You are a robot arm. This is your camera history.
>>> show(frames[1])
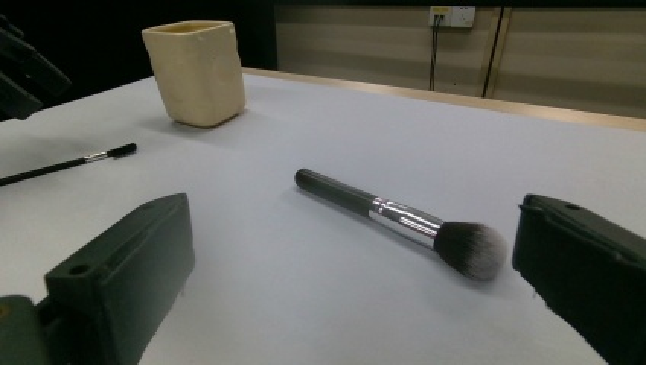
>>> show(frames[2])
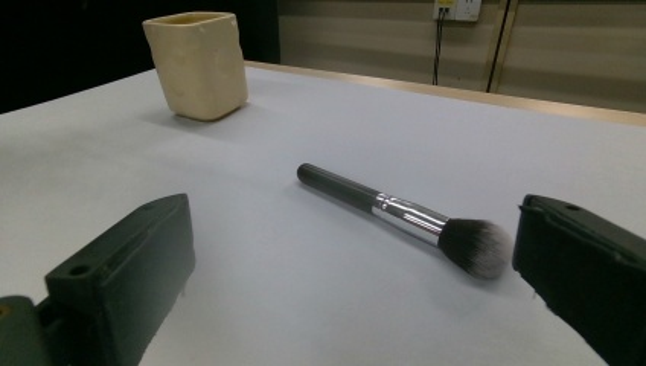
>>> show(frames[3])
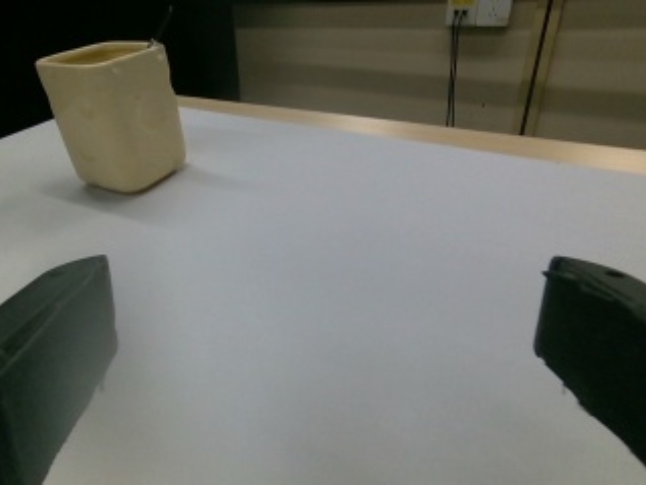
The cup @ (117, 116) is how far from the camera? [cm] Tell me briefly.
About 32.2 cm.
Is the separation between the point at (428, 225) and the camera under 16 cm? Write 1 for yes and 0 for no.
0
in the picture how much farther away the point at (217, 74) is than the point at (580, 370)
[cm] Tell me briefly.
Just about 126.1 cm.
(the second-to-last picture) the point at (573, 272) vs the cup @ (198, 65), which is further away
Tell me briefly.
Farther: the cup @ (198, 65)
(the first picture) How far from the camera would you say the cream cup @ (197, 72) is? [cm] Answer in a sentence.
That's 35.7 cm.
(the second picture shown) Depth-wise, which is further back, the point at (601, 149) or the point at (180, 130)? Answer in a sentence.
I'd go with the point at (180, 130).
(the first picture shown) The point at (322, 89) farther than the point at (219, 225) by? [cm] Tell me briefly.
25.4 cm farther.
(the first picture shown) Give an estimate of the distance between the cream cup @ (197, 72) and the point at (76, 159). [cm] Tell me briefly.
roughly 15.9 cm
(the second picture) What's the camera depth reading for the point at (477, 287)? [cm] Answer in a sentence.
The camera is 18.5 cm from the point at (477, 287).
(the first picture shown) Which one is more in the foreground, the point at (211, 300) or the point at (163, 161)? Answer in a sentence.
The point at (211, 300) is in front.
